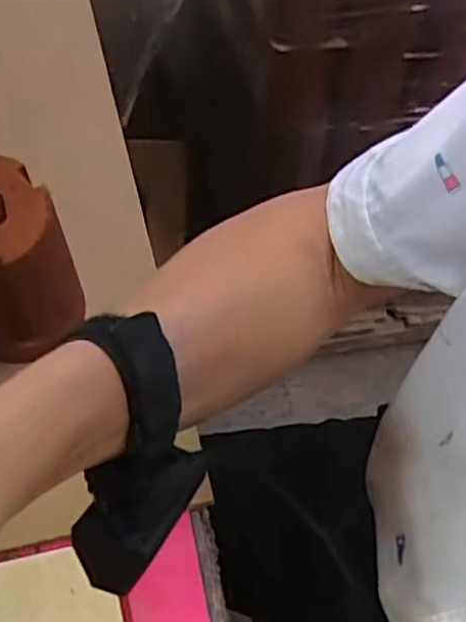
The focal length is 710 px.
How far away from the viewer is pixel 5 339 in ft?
1.36

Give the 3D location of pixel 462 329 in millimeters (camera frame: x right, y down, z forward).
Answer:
(106, 9, 334)

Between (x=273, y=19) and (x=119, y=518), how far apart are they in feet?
1.90

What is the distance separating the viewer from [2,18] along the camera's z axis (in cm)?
65.7

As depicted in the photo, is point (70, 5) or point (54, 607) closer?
point (54, 607)

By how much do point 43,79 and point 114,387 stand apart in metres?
0.59

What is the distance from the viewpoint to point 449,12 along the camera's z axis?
707mm

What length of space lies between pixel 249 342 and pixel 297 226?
0.07 meters

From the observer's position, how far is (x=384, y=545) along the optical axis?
386mm

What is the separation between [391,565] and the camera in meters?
0.37

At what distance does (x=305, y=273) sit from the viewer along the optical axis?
320 millimetres

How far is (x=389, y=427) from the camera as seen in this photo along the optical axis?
1.344 ft

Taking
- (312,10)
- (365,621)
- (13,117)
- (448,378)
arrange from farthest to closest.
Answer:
(13,117) → (312,10) → (365,621) → (448,378)

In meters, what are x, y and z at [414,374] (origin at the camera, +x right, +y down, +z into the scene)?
(0.097, 0.035, 0.381)

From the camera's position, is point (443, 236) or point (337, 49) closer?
point (443, 236)

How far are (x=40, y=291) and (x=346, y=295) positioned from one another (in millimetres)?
169

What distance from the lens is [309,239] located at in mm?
329

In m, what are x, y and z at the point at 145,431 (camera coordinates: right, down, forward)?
(-0.033, 0.046, 0.261)

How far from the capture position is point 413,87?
0.80 metres

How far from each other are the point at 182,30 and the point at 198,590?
68.3 cm

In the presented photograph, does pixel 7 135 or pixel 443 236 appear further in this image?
pixel 7 135

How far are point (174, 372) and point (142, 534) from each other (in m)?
0.07

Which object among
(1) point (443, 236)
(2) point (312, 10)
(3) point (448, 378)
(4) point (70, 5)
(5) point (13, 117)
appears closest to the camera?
(1) point (443, 236)
